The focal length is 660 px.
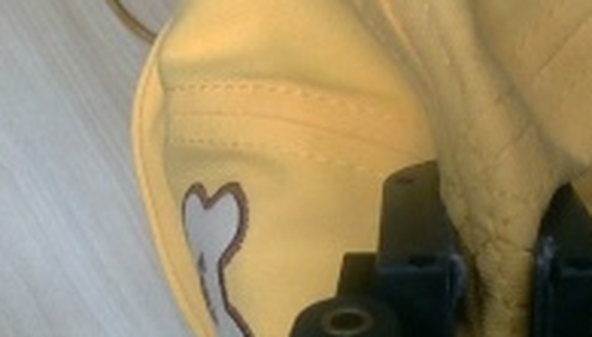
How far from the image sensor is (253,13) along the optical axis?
13.9cm

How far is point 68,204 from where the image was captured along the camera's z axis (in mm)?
375

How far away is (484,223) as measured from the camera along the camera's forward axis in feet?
0.275

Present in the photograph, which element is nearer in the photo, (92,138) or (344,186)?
(344,186)

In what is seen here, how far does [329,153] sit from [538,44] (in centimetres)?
4.7

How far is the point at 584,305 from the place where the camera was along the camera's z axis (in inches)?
2.90

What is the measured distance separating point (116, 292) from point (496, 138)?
1.018 ft

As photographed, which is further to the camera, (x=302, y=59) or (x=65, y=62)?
(x=65, y=62)

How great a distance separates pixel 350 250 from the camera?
114 mm

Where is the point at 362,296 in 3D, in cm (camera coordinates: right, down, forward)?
(0.8, 1.5, 7.8)

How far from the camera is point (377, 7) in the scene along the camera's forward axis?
0.093 meters

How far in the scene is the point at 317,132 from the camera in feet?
0.406

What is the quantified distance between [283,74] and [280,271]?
0.127 feet

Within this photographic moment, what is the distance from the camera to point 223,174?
13.5 centimetres

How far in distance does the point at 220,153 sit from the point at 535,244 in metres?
0.072

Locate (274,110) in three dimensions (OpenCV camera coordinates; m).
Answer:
(-0.003, -0.011, 0.129)

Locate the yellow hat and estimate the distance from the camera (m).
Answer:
(478, 147), 0.084 m

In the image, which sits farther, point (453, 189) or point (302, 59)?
point (302, 59)
